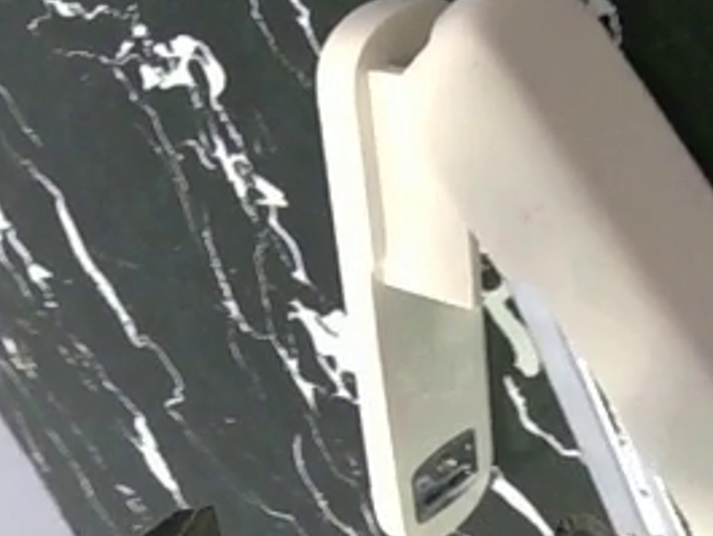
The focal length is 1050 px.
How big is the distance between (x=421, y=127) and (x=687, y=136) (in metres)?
0.04

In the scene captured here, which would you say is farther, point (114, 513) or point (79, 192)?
point (114, 513)

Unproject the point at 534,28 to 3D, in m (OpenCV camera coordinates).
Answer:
(0.025, -0.033, 0.151)

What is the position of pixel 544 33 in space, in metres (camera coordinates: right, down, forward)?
(0.027, -0.033, 0.151)

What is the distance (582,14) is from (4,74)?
0.20 meters

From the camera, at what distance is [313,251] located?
0.23m

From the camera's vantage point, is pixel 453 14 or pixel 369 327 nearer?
pixel 453 14

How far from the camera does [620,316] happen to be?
0.475 feet

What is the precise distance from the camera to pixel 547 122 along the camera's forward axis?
0.15 m

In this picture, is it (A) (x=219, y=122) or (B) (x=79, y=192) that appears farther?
(B) (x=79, y=192)

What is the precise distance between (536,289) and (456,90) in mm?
33

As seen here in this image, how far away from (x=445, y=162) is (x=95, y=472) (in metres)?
0.27

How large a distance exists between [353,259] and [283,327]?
81 millimetres

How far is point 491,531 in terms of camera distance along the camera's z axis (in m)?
0.23

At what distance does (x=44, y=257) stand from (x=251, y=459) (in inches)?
3.88

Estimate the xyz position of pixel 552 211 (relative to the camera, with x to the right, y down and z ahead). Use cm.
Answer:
(2.7, -0.8, 14.7)

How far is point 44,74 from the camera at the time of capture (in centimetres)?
28.9

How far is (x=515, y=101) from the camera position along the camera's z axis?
5.77 inches

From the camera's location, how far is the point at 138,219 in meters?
0.28

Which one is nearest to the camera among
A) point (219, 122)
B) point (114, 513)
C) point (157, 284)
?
point (219, 122)

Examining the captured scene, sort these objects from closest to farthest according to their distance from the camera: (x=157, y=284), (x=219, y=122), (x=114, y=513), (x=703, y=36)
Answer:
(x=703, y=36), (x=219, y=122), (x=157, y=284), (x=114, y=513)

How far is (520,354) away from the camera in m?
0.20

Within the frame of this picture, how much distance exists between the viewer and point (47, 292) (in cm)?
34.6
